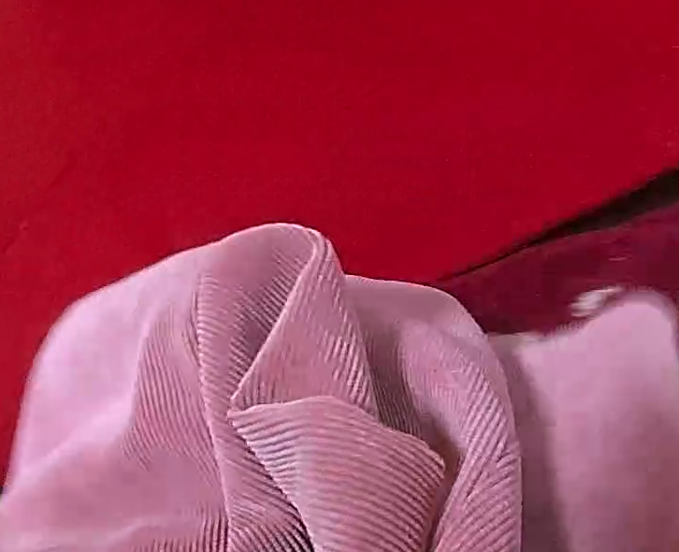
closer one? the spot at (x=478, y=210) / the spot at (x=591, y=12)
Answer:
spot at (x=591, y=12)
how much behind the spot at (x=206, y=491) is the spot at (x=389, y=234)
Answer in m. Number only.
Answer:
0.202
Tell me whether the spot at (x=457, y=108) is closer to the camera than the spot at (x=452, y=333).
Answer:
nope
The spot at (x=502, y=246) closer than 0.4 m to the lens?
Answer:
yep
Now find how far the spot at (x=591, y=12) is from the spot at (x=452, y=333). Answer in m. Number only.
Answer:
0.203
